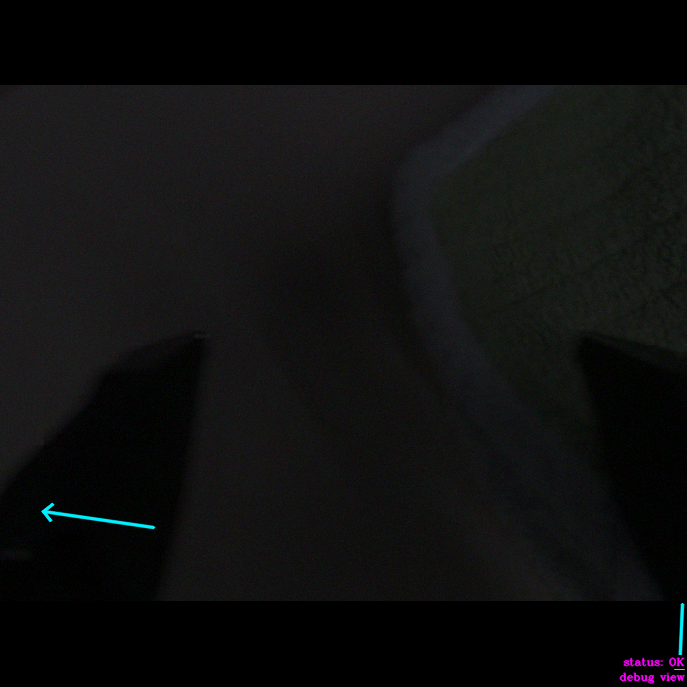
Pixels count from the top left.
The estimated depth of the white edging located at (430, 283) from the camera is 13.3cm.
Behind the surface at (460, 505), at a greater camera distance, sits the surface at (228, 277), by 2.3cm.
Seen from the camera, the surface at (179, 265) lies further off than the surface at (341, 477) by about 2.1cm.
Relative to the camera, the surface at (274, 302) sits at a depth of 13.8cm.
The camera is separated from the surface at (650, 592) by 9.9cm.
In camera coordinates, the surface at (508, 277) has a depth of 12.8cm.
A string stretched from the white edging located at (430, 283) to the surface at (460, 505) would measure 4.6cm.
